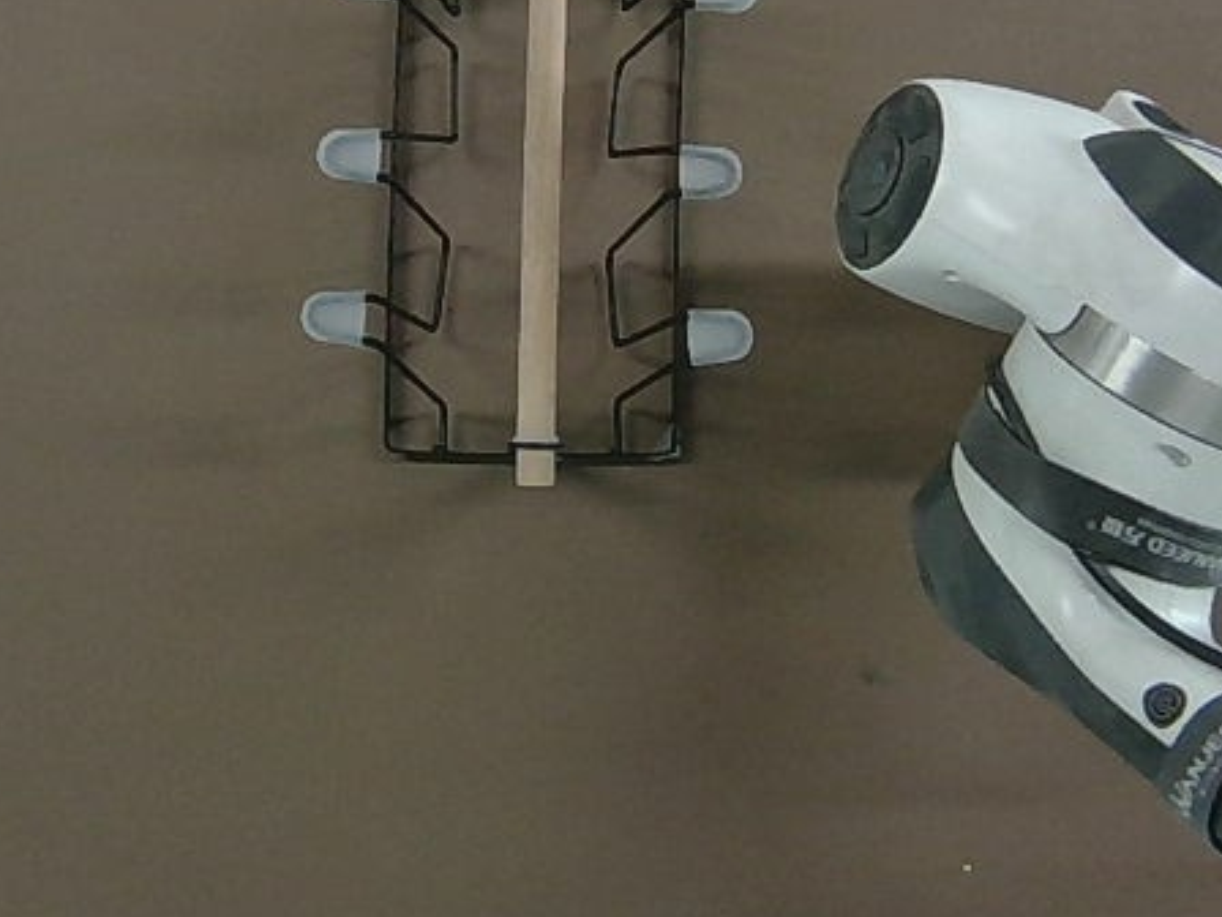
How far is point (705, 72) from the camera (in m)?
0.867
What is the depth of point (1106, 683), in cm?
58.5
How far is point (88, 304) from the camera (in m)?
0.850
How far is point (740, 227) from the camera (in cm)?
85.3
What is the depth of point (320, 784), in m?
0.829
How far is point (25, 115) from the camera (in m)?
0.866
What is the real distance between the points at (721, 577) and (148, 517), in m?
0.259
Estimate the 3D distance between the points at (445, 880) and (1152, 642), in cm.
36.8
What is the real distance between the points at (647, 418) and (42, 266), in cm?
28.4
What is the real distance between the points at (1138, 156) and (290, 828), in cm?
47.1
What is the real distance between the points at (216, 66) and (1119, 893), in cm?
54.7
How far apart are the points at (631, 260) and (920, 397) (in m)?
0.145
